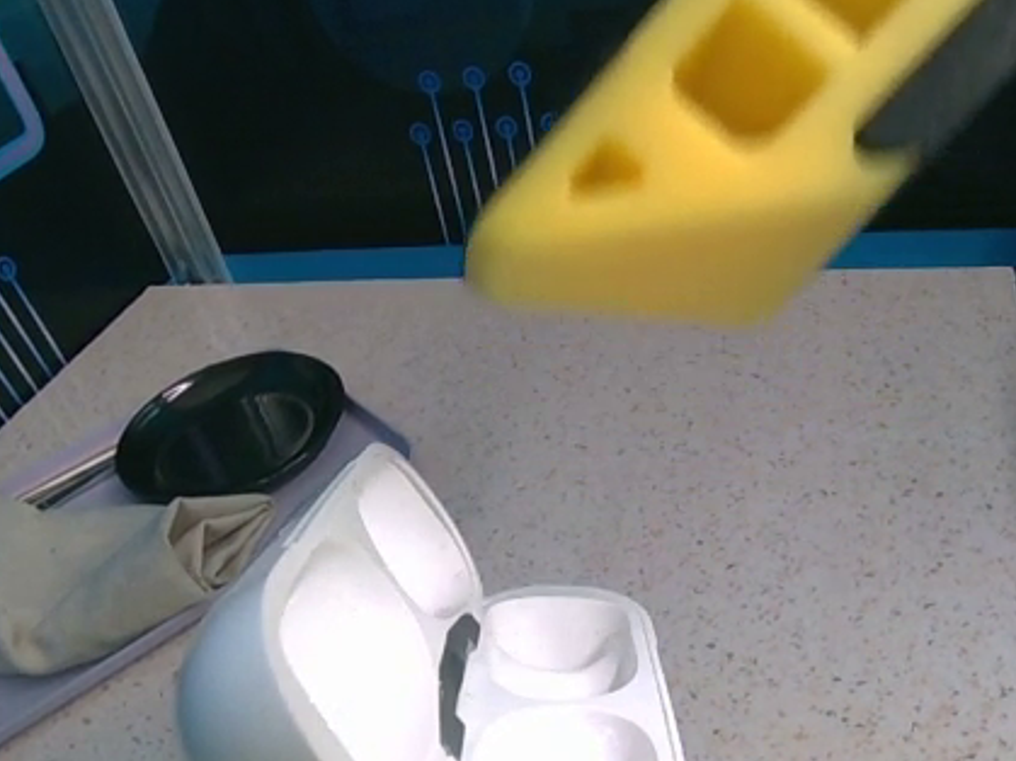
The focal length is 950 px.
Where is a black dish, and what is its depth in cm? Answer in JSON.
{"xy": [236, 427], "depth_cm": 62.3}
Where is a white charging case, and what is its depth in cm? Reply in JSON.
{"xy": [374, 711], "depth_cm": 6.6}
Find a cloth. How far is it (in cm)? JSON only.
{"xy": [30, 590], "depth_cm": 50.2}
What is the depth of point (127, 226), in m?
0.815
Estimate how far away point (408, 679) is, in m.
0.072
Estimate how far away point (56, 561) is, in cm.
53.4
